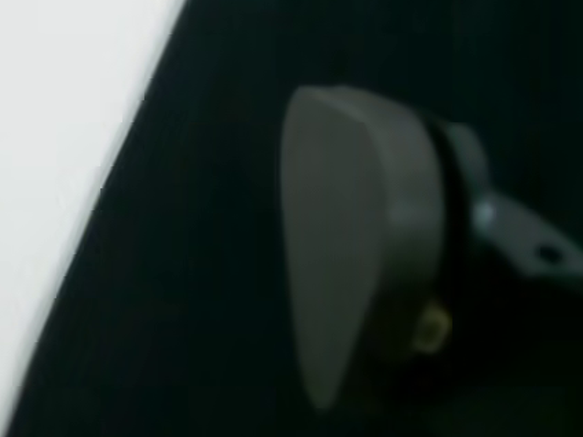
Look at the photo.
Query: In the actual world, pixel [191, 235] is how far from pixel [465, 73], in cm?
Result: Measured point to point, pixel [191, 235] and pixel [465, 73] are 9.0 cm apart.
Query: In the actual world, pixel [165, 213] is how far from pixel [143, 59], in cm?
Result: Measured point to point, pixel [165, 213] and pixel [143, 59] are 4.8 cm apart.
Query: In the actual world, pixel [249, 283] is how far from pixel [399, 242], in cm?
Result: Measured point to point, pixel [249, 283] and pixel [399, 242] are 14.4 cm apart.
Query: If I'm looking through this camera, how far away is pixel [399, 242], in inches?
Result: Along the camera's viewing axis, pixel [399, 242] is 3.2 in out.
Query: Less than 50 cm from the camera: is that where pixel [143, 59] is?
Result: yes
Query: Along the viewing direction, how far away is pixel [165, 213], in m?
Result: In this image, the depth of pixel [165, 213] is roughly 0.224 m.
